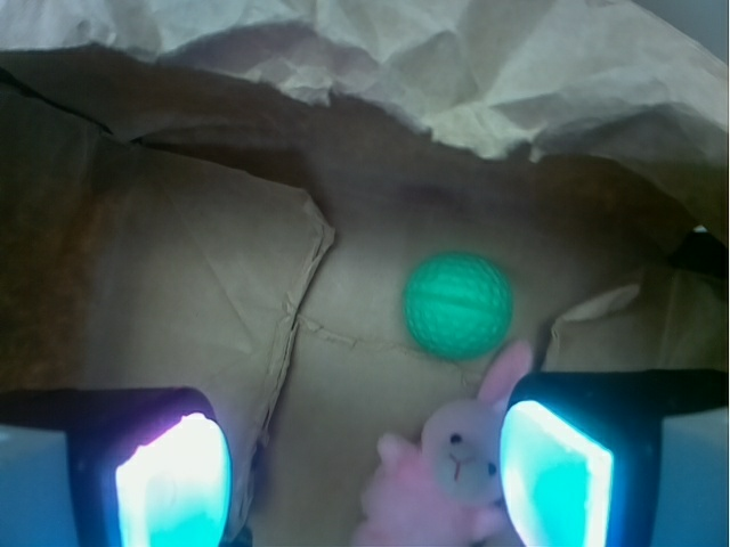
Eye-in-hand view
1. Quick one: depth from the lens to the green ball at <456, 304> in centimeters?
11.7 cm
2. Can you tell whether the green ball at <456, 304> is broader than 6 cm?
No
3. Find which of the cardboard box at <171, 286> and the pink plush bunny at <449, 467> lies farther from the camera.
The cardboard box
